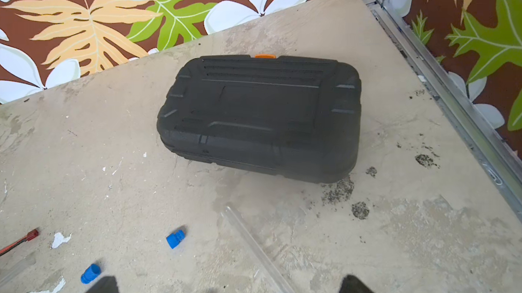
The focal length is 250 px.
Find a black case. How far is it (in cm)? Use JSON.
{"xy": [261, 120], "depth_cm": 28.8}
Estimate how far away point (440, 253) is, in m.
0.247
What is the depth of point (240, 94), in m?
0.314
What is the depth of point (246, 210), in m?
0.314
